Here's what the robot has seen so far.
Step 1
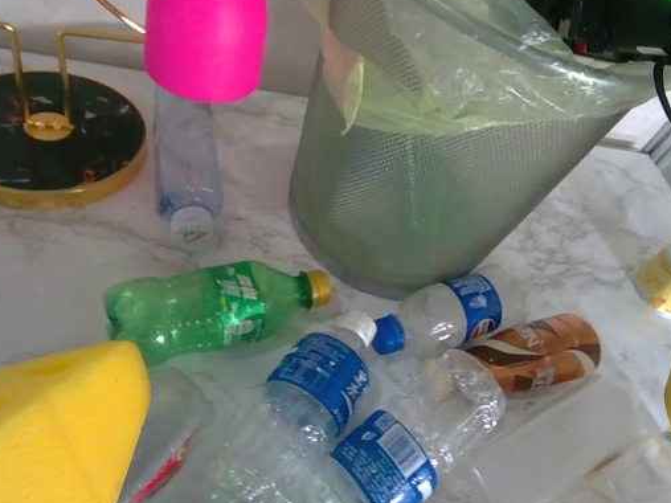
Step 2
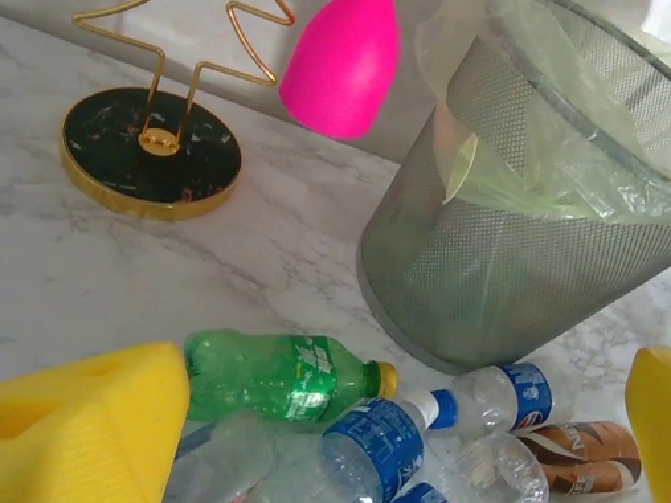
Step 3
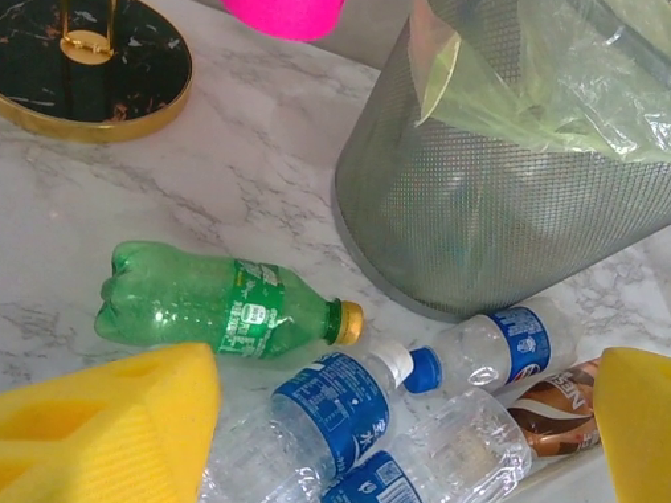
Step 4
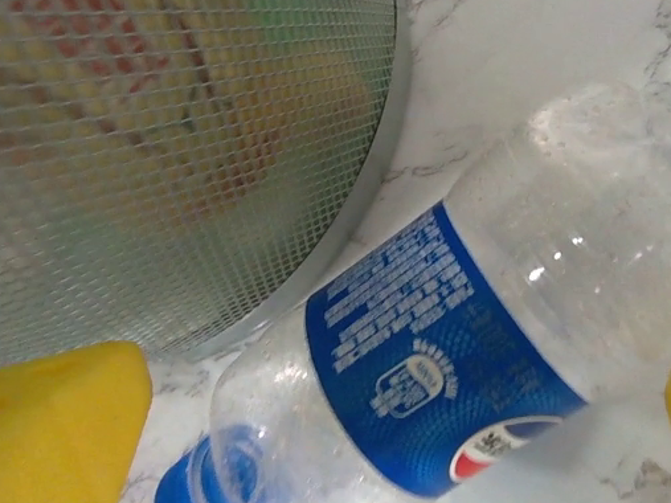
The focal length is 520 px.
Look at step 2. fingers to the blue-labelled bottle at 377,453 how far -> Roughly 11.1 inches.
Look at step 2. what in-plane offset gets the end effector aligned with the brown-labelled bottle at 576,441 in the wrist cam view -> 5.7 inches right and 12.4 inches down.
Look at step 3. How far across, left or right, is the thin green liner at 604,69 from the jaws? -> 3.0 inches right.
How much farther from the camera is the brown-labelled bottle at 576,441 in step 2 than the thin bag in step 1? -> 6.6 inches.
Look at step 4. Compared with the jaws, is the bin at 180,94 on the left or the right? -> Left.
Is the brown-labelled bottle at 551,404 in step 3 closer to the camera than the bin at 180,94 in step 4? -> No.
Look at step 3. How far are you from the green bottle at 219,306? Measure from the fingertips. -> Roughly 9.2 inches.
